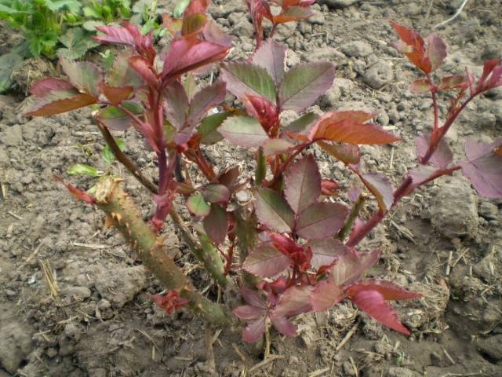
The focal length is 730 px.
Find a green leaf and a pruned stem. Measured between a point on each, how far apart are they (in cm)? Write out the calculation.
Green leaf: at (249, 81), depth ~ 41.5 cm
Pruned stem: at (150, 247), depth ~ 46.4 cm
Difference across the image ~ 11.7 cm
Depth difference = 46.4 - 41.5 = 4.9 cm
Total distance = sqrt(difference across the image**2 + depth difference**2) = sqrt(11.7**2 + 4.9**2) = 12.7 cm
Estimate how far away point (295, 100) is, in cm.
41.9
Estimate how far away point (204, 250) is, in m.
0.538
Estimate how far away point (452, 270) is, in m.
0.620
